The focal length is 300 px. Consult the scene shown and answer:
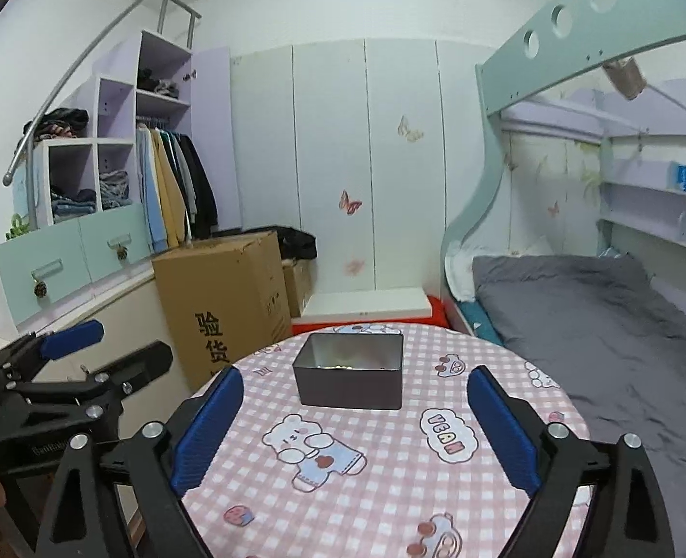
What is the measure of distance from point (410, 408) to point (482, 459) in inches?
4.92

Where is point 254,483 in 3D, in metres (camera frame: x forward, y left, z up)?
(0.261, 0.099, -0.220)

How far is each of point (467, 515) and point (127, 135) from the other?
1.552 m

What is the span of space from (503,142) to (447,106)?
363 millimetres

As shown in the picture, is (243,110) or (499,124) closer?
(499,124)

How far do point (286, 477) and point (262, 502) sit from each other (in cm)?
4.3

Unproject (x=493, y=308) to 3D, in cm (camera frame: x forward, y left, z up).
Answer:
(108.1, -59.5, -11.4)

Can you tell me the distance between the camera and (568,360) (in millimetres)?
671

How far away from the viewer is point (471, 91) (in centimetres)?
128.3

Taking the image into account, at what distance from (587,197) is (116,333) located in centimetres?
244.7

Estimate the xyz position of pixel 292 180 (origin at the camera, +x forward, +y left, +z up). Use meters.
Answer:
(1.540, 0.271, 0.527)

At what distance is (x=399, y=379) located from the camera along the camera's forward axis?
13.79 inches

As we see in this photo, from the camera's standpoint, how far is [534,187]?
1.396 m

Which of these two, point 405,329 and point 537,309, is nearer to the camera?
point 405,329

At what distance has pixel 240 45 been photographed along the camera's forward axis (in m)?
1.298

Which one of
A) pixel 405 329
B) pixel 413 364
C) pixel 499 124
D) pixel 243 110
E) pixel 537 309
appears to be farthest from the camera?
pixel 243 110

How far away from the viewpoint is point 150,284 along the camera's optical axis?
0.998m

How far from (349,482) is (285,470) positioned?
2.85 inches

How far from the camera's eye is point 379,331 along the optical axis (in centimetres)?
56.6

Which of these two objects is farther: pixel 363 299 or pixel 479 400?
pixel 363 299

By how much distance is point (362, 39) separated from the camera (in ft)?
4.113

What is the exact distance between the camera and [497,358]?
0.439 m

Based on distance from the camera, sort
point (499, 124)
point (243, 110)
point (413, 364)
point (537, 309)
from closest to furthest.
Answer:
1. point (413, 364)
2. point (537, 309)
3. point (499, 124)
4. point (243, 110)
